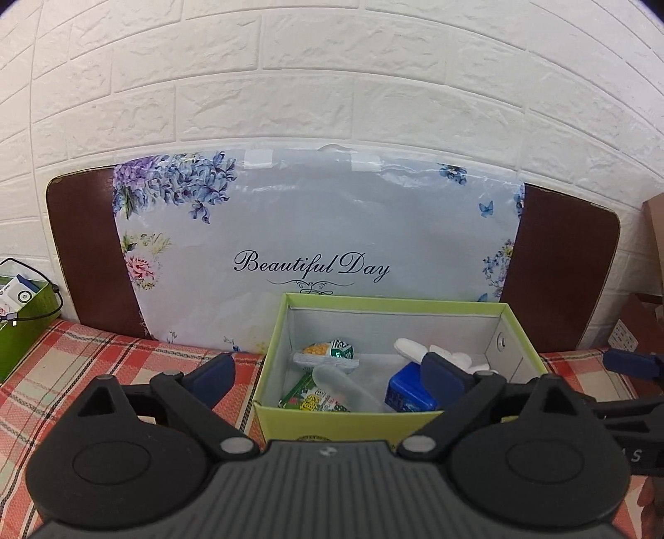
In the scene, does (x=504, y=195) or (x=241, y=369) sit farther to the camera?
(x=241, y=369)

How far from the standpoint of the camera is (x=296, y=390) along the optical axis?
1.051ft

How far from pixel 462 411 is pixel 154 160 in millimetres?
364

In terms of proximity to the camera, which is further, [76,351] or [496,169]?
[76,351]

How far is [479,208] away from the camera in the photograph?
0.988ft

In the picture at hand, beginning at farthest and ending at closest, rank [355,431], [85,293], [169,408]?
[85,293] > [355,431] > [169,408]

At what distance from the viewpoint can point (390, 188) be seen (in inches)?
11.69

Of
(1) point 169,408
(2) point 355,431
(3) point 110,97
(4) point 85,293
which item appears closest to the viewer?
(1) point 169,408

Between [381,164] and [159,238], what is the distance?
26.2cm

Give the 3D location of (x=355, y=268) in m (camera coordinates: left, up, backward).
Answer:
(-0.031, 0.014, -0.339)

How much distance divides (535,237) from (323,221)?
259 millimetres

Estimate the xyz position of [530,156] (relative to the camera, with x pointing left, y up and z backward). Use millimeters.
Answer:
(-244, 149, -288)

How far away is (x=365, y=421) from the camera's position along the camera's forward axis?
0.222 metres

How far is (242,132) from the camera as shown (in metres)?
0.294

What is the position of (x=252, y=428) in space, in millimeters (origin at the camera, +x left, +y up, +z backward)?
(79, -155, -291)

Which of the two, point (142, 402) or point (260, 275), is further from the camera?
point (260, 275)

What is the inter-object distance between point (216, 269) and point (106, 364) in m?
0.224

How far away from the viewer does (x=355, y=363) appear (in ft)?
1.059

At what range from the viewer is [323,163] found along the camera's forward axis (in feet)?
0.947

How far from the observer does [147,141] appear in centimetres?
29.4

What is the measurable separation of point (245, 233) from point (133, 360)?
24.5 centimetres

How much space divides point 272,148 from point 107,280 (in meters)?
0.299

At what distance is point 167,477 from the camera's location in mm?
45
